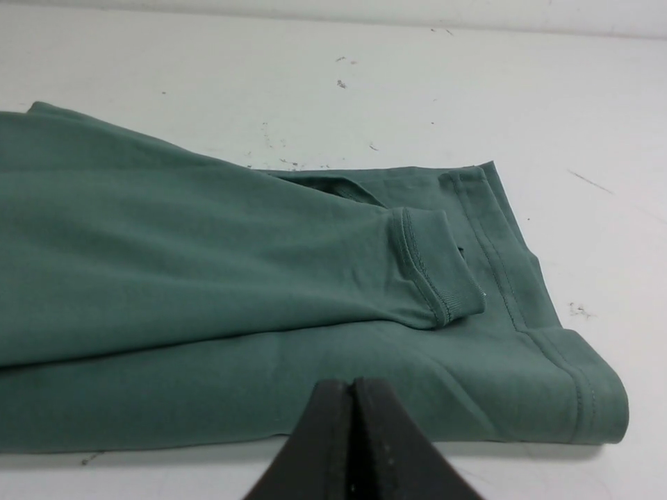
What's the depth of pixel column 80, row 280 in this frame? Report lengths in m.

about 0.287m

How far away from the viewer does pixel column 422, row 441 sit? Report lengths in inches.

about 3.5in

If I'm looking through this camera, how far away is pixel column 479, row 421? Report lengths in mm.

about 266mm

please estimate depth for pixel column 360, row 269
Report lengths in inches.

about 13.2in

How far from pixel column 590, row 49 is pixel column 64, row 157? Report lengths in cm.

about 58.8cm

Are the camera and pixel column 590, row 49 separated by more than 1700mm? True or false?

false

